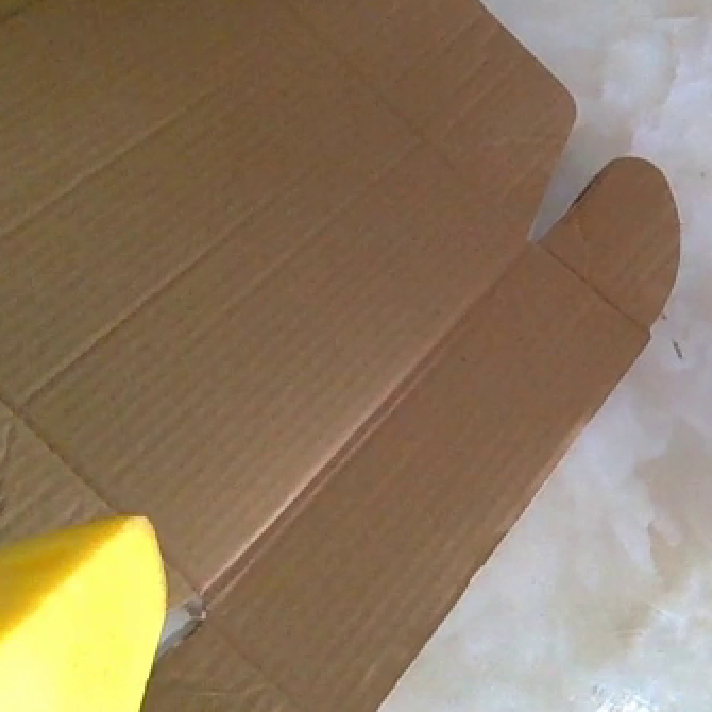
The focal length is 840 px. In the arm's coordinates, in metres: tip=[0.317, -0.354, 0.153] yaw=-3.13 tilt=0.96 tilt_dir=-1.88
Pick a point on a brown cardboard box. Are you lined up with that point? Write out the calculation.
Brown cardboard box: pixel (171, 190)
Going straight down, the gripper lands at: (249, 607)
Gap right in the image ≈ -0.035 m
Gap up in the image ≈ 0.108 m
Image right, in the arm's axes = (cos(yaw), sin(yaw)) = (cos(-3.13), sin(-3.13)) = (-1.000, -0.012)
Image up, in the arm's axes = (-sin(yaw), cos(yaw)) = (0.012, -1.000)
Move = gap right · image right + gap up · image up = -0.035 · (-1.000, -0.012) + 0.108 · (0.012, -1.000) = (0.036, -0.108) m
Target = tip + move = (0.317, -0.354) + (0.036, -0.108) = (0.353, -0.462) m
Distance to move = √(0.036² + (-0.108)²) = 0.114 m
Lined up (within 0.02 m)? 0.114 ≥ 0.02, so no
